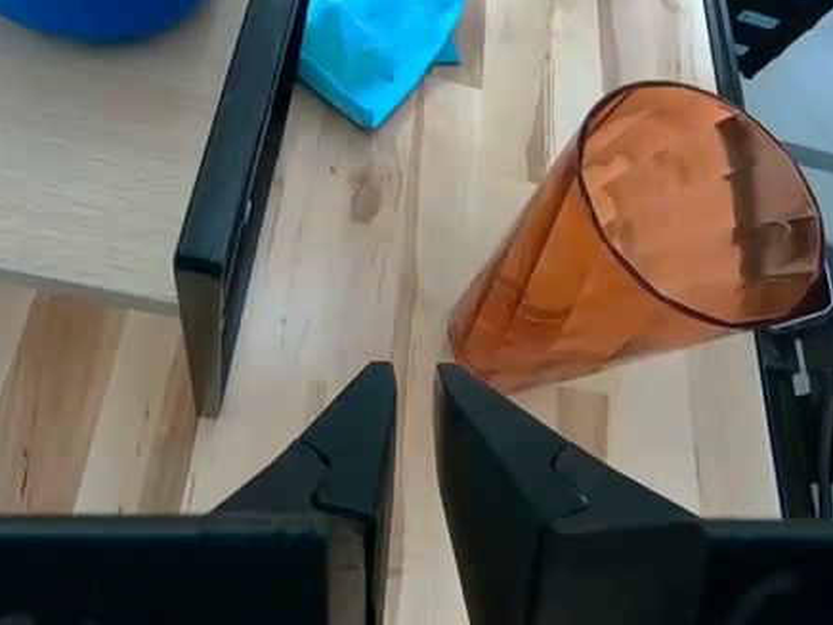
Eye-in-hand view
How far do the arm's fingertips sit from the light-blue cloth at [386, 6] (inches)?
Something like 13.8 inches.
